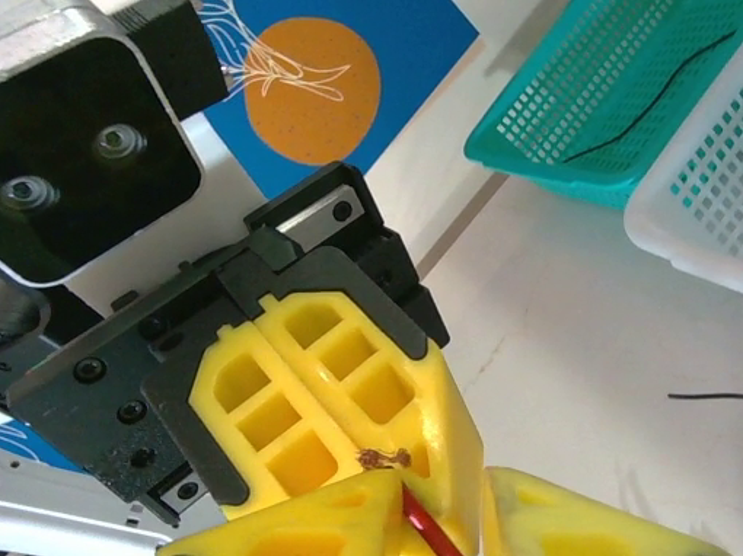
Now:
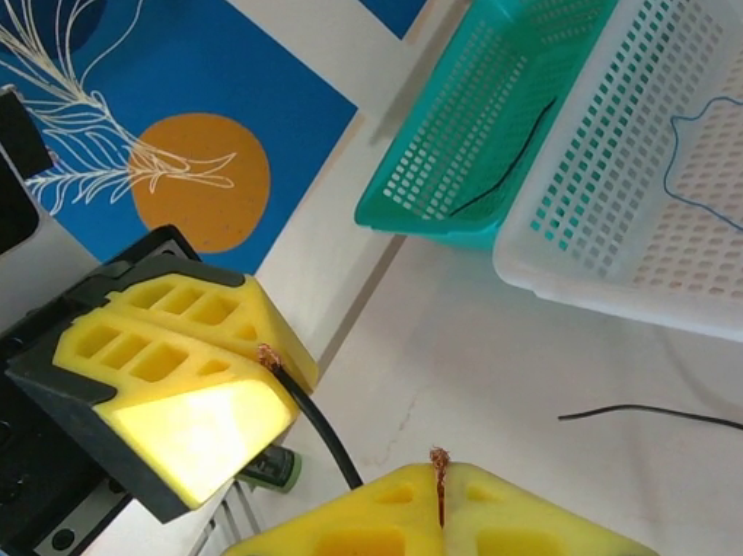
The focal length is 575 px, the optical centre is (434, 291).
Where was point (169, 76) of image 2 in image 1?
out of view
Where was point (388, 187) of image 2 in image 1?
[502, 122]
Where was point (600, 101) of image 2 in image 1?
out of view
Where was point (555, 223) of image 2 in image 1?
[696, 190]
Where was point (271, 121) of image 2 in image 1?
[390, 36]
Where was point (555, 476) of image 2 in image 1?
[647, 450]
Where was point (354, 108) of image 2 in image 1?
[476, 33]
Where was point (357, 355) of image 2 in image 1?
[441, 290]
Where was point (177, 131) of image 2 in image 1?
[295, 35]
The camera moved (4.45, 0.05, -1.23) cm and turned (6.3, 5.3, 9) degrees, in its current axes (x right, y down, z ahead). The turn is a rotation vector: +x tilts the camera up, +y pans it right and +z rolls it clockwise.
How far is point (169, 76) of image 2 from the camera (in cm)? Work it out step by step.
Same point in image 1: out of view, so can't triangulate
Depth by eye ≈ 62.6 cm
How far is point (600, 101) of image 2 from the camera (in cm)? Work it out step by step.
Same point in image 1: out of view, so can't triangulate
Depth by eye ≈ 44.4 cm
